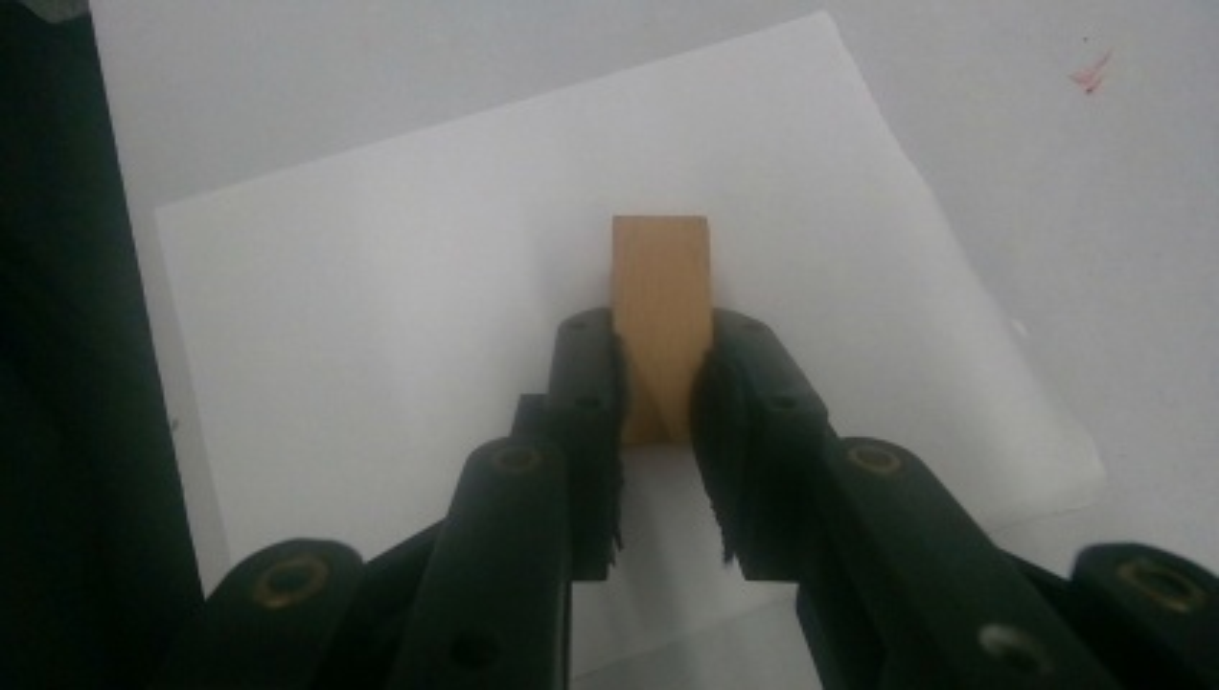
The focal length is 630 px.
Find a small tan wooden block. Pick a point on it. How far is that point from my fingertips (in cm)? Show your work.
Where the fingertips would meet: pixel (657, 381), depth: about 11.2 cm
Small tan wooden block: pixel (662, 242), depth: about 9.3 cm
Forward = object depth - fingertip depth = 9.3 - 11.2 = -1.9 cm
Right of the fingertips: about -0.1 cm
Down from the fingertips: about -2.2 cm
Total distance = sqrt(forward^2 + right^2 + down^2) = sqrt((-1.9)^2 + (-0.1)^2 + (-2.2)^2) = 2.9 cm
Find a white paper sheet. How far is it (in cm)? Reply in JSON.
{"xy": [383, 271], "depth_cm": 11.9}
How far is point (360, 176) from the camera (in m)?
0.123
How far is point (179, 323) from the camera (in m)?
0.116
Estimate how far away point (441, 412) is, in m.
0.113
